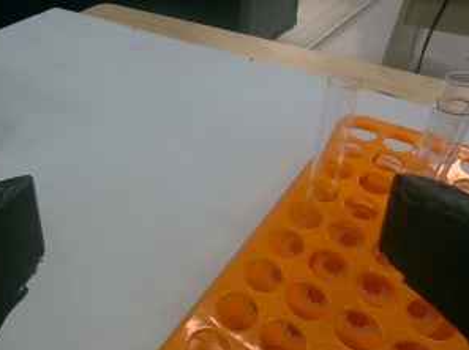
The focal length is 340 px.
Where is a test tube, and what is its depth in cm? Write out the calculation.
Pixel: (340, 98)
Edge pixels: (318, 133), (346, 140)
Span in the image = √((346 − 318)² + (140 − 133)²) = 29 px
Actual span ≈ 1.4 cm
Depth = focal length × actual span / span in the image = 340 × 1.4 / 29 = 16.4 cm
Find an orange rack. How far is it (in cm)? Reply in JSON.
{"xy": [308, 311], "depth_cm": 15.3}
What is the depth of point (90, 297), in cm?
21.5
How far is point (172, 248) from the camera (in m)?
0.24
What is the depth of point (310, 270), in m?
0.17
